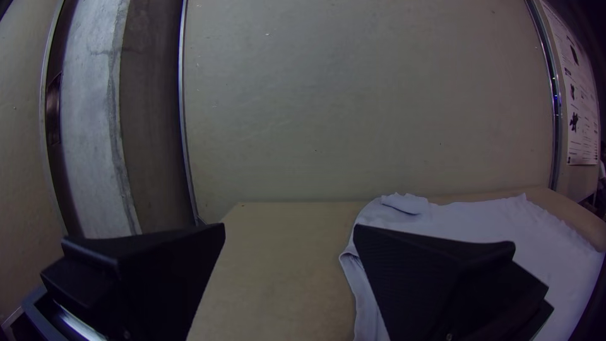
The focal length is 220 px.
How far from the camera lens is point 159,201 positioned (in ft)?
1.801

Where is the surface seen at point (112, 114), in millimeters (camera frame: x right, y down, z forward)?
(-406, -135, 364)

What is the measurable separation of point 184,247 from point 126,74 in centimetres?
54.3

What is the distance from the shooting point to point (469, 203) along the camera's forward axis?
416 mm

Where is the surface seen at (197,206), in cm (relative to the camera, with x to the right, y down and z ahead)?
(-30.1, 10.8, 66.6)

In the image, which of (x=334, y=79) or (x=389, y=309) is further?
(x=334, y=79)

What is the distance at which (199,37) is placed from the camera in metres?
0.520

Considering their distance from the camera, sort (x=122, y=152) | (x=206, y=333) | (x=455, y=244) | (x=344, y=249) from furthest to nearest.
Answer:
(x=122, y=152)
(x=344, y=249)
(x=206, y=333)
(x=455, y=244)

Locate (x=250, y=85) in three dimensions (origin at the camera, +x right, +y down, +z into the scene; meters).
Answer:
(-0.104, -0.235, 0.545)

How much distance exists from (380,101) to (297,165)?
0.924 ft

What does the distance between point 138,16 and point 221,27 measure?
25.2 cm

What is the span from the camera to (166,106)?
54.3 cm

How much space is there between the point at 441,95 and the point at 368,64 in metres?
0.228

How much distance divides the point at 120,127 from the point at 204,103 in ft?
0.834

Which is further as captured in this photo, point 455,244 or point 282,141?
point 282,141

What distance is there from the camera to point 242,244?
37.9 cm

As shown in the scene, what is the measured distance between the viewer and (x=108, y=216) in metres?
0.461

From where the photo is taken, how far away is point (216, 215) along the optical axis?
66.4 cm

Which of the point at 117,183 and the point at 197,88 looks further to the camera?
the point at 197,88

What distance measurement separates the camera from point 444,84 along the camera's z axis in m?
0.460

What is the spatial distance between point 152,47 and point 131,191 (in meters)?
0.392

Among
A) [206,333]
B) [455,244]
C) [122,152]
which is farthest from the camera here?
[122,152]

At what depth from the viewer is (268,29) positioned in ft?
1.629
